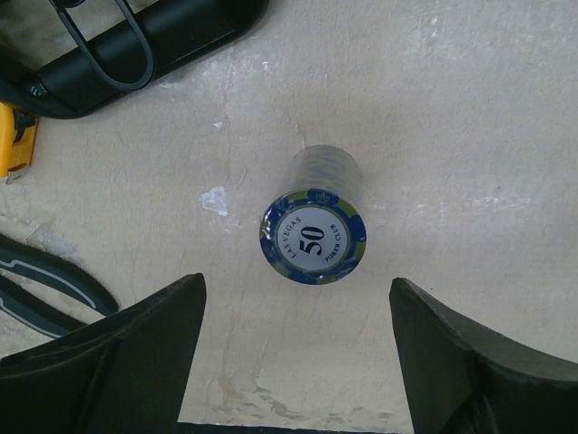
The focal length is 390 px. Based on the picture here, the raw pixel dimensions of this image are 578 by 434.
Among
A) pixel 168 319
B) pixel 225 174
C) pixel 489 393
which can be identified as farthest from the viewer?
pixel 225 174

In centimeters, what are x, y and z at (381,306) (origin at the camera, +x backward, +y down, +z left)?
(-23.0, 5.3, -5.6)

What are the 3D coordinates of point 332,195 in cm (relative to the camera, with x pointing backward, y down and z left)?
(-13.7, -0.7, -1.6)

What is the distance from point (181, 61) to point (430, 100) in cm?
11.5

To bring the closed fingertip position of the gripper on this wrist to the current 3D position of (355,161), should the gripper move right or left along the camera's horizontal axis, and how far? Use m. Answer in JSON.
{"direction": "right", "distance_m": 0.030}

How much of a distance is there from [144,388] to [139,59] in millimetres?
133

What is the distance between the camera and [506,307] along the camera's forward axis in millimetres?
217

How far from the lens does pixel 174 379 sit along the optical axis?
0.384 ft

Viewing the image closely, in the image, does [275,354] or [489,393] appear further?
[275,354]

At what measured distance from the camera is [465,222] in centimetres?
20.0

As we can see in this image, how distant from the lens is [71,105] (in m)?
0.188

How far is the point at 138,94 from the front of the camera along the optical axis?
20.0cm

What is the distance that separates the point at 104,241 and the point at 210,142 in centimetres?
9.5

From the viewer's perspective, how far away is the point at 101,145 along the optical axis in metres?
0.215

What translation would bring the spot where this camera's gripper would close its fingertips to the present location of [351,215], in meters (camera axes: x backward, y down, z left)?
(0.010, -0.026, -0.019)

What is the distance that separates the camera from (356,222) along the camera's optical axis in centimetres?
13.9

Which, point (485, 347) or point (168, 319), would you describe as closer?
point (485, 347)

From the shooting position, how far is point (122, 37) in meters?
0.166

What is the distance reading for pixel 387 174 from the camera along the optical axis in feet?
0.645

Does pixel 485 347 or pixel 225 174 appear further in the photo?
pixel 225 174

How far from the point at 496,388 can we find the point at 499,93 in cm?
15.4

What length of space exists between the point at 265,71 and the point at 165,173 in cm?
7.8

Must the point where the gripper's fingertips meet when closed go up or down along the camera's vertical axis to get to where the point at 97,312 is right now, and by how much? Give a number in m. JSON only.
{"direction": "down", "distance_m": 0.035}

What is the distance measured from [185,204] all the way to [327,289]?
0.311 ft

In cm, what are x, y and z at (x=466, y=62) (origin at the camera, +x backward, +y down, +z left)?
(-17.0, -7.0, -8.0)

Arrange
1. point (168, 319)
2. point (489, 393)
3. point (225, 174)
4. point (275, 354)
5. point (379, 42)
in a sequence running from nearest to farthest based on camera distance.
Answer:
1. point (489, 393)
2. point (168, 319)
3. point (379, 42)
4. point (225, 174)
5. point (275, 354)

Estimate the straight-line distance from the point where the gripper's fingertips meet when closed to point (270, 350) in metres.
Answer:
0.126
